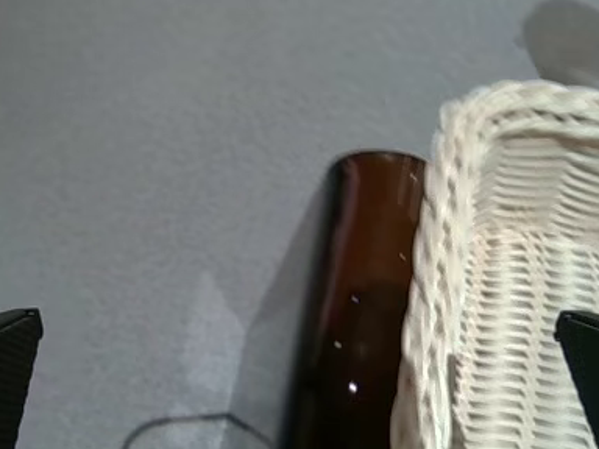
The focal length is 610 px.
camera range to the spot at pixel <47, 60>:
708 millimetres.
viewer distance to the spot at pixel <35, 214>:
617 millimetres.
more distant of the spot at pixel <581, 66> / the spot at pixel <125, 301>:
The spot at pixel <581, 66>.
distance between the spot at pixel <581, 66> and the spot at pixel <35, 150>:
599 millimetres.
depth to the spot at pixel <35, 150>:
652 millimetres.
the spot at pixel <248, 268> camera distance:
595 millimetres.
